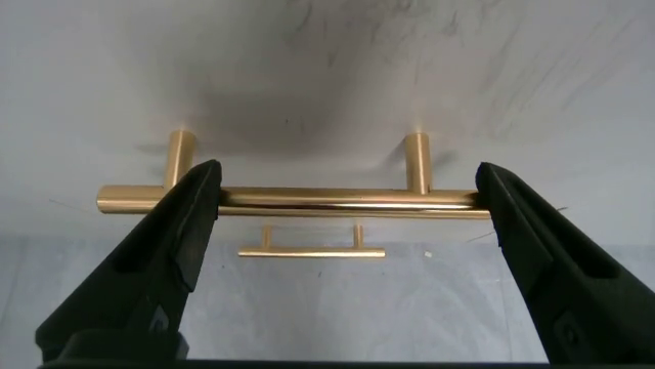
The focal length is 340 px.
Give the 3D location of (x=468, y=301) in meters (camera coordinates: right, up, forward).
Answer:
(0.211, -0.175, 0.494)

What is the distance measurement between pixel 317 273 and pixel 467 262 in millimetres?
228

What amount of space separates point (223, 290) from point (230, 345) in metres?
0.078

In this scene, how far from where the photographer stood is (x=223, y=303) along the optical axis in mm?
496

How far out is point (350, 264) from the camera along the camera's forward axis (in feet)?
1.667

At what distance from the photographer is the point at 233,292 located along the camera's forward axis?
500 millimetres

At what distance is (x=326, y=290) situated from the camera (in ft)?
1.639

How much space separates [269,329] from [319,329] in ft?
0.240

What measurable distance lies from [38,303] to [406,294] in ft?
1.815

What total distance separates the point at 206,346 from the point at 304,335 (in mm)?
143

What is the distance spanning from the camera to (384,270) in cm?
50.7

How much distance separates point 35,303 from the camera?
0.499 m

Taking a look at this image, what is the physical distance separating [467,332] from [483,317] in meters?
0.034

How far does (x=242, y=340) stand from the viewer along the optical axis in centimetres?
48.3

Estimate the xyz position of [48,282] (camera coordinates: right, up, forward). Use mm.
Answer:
(-424, -150, 507)

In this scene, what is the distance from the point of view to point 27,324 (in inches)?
19.42

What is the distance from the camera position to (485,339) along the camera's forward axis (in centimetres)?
48.0

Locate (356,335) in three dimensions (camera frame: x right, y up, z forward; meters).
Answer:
(0.044, -0.219, 0.483)
